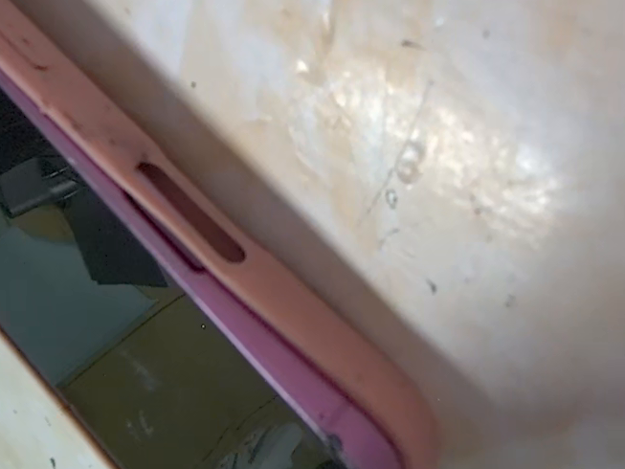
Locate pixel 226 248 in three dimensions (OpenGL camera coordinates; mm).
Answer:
(-13, -1, -100)

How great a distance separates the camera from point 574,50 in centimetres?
6.5

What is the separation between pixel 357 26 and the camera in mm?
80

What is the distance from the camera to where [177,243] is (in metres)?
0.100

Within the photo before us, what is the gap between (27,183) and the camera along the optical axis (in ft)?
0.404

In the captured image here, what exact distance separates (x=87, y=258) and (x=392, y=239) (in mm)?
61

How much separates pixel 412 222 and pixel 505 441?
0.033 meters

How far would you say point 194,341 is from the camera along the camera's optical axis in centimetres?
11.3

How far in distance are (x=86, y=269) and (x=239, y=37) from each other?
0.178ft

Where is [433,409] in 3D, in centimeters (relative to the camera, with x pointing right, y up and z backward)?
(1.9, -2.4, -9.9)

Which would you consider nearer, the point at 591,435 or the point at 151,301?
the point at 591,435

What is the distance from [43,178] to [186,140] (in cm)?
3.0

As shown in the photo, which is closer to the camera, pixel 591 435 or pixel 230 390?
pixel 591 435

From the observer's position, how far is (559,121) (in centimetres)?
7.0

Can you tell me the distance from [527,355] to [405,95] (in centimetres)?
3.6

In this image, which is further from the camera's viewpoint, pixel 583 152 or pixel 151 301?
pixel 151 301

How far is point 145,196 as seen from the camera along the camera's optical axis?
0.100 m

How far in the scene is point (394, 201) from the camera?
88 mm

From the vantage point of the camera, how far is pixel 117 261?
4.63 inches

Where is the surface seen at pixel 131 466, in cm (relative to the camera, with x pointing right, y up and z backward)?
(-3.6, -4.3, -13.8)

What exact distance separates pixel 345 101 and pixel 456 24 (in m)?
0.019
